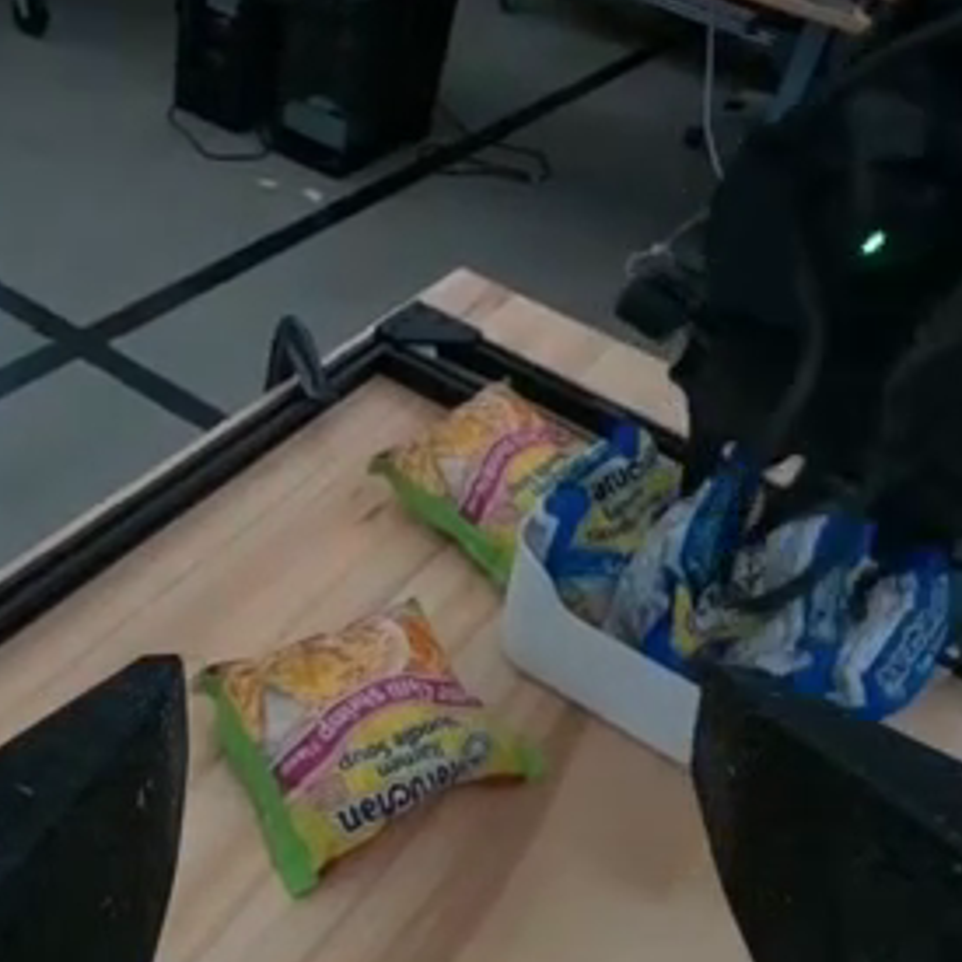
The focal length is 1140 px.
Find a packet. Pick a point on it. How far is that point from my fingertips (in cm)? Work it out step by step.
Where the fingertips would meet: at (458, 719), depth: about 11.0 cm
Packet: at (358, 732), depth: about 52.9 cm
Ahead = object depth - fingertip depth = 52.9 - 11.0 = 41.9 cm
Right of the fingertips: about -0.8 cm
Down from the fingertips: about 8.0 cm
Straight-line distance = sqrt(ahead^2 + right^2 + down^2) = sqrt(41.9^2 + (-0.8)^2 + 8.0^2) = 42.7 cm
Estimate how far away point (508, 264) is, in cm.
292.7
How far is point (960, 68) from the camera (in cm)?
40.0
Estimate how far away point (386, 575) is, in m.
0.672
